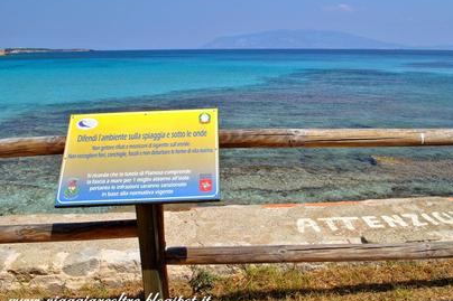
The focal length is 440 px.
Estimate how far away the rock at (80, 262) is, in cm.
383.4
